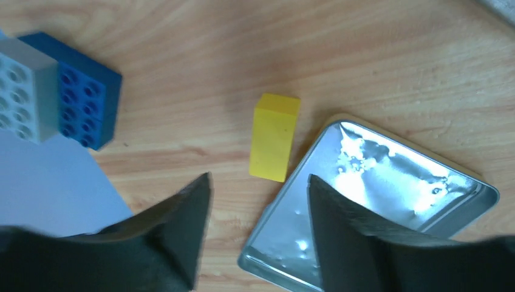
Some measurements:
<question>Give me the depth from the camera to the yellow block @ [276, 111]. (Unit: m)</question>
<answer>approximately 0.147 meters</answer>
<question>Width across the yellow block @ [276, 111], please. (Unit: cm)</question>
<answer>approximately 2.4 centimeters</answer>
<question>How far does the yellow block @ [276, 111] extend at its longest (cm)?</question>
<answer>approximately 5.4 centimeters</answer>
